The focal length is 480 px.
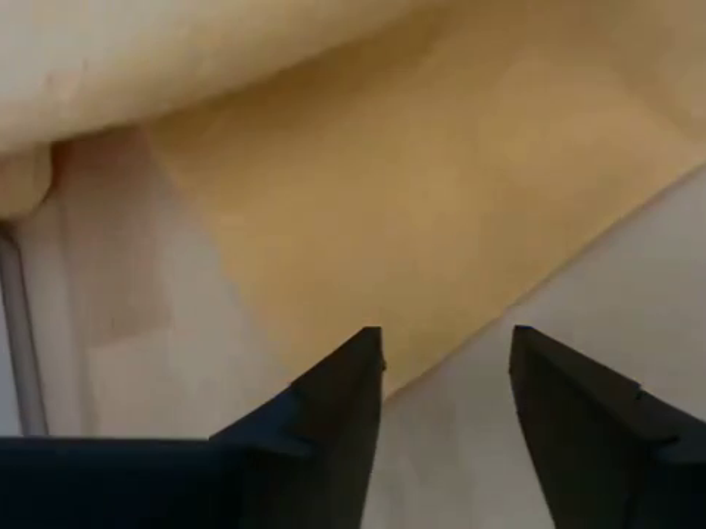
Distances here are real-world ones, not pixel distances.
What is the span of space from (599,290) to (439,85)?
2.77 inches

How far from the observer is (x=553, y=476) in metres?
0.080

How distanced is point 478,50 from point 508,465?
11.2cm

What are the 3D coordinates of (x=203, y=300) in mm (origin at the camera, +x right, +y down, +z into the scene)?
(-49, 12, 160)

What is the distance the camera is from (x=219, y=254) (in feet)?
0.520

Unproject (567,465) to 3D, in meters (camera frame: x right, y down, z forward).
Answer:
(0.035, 0.032, 0.074)

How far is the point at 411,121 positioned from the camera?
0.135 m

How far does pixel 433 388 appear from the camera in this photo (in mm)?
129

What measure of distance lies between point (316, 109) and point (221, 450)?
0.127 m

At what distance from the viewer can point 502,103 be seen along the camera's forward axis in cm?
12.6

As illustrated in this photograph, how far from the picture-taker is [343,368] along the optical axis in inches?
3.27

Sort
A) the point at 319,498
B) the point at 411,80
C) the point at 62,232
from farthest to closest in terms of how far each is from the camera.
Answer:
the point at 62,232 > the point at 411,80 > the point at 319,498

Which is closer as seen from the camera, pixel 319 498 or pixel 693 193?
pixel 319 498

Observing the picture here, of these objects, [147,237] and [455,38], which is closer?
[455,38]

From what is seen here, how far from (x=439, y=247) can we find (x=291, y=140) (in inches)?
2.30

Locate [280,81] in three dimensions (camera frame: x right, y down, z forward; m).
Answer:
(-0.023, -0.059, 0.155)

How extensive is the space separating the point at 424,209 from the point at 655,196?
0.190ft

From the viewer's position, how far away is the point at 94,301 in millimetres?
182

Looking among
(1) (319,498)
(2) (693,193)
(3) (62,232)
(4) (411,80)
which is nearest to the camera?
(1) (319,498)

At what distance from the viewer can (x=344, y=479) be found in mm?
70

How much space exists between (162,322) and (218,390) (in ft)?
0.105

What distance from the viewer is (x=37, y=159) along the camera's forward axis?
0.190 m

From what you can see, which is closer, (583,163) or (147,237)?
(583,163)
